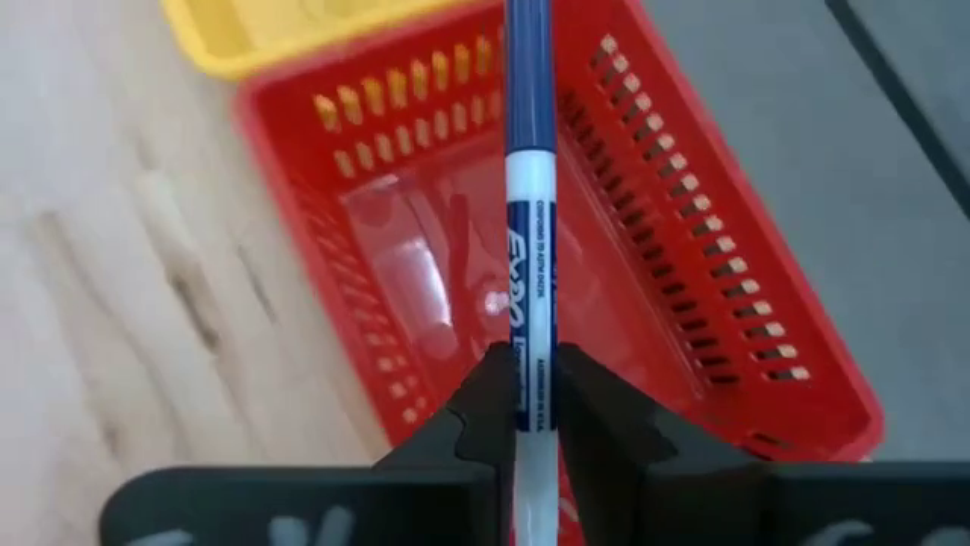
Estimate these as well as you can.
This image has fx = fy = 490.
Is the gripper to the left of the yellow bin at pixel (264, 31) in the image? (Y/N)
N
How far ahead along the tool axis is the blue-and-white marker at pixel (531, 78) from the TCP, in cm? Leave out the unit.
1.7
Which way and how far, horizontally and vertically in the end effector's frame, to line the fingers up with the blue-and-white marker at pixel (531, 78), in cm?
left 0.1, then up 5.8
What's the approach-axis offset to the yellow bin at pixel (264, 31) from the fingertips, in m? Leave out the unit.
0.106
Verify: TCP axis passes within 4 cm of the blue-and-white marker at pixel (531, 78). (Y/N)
N
